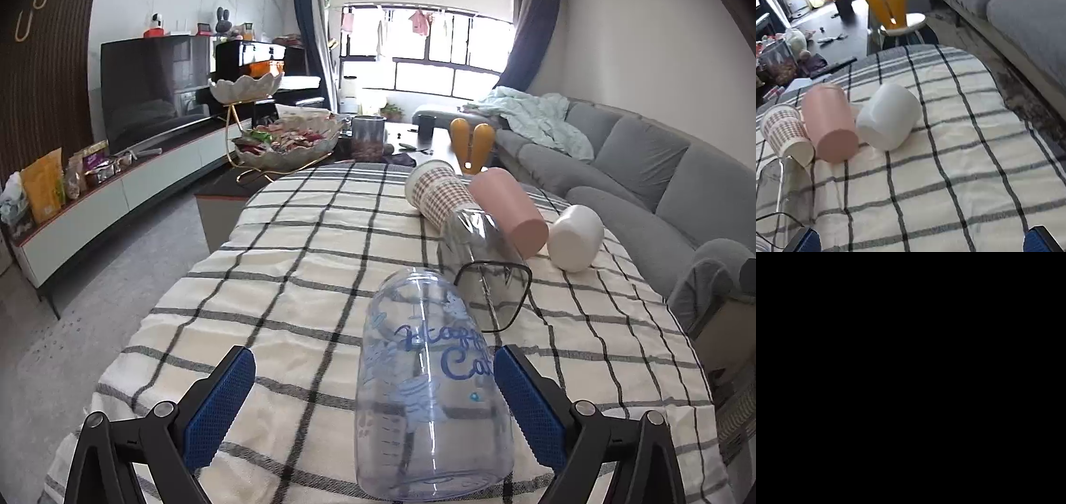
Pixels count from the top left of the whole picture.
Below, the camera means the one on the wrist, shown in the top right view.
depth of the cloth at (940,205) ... 10.5 inches.
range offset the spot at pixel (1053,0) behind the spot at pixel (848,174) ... 19.2 inches.
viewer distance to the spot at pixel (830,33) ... 46.0 inches.
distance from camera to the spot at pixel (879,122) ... 12.2 inches.
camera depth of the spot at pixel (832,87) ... 15.2 inches.
